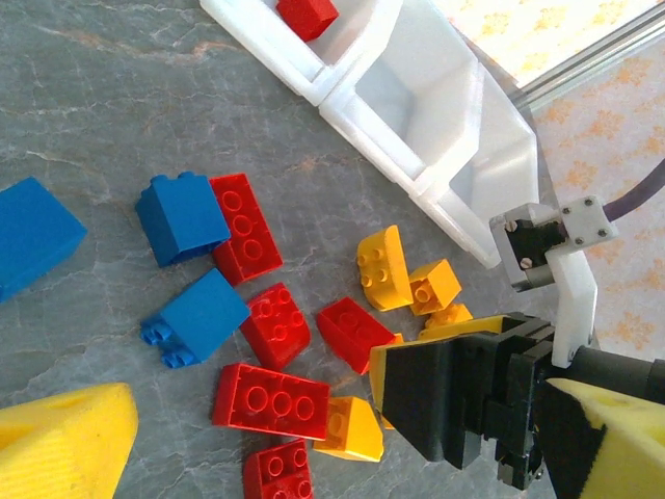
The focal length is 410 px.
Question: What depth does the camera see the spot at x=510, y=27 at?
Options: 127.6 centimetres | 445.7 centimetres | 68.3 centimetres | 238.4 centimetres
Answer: 68.3 centimetres

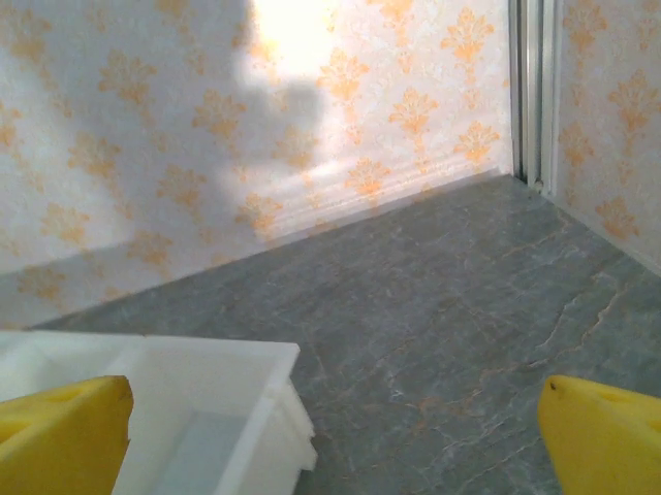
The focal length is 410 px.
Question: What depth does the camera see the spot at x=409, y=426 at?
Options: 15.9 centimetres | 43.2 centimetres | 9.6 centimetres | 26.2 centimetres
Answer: 26.2 centimetres

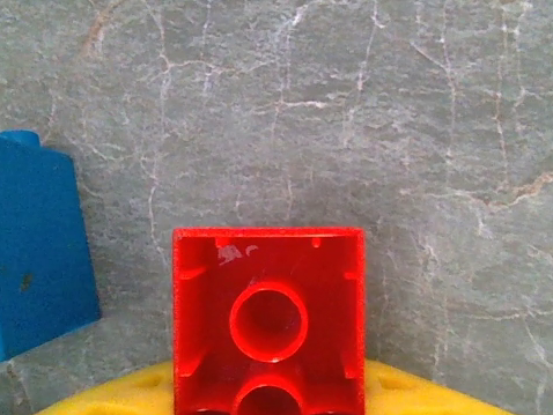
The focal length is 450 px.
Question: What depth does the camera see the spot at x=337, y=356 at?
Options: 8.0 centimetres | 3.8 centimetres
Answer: 8.0 centimetres

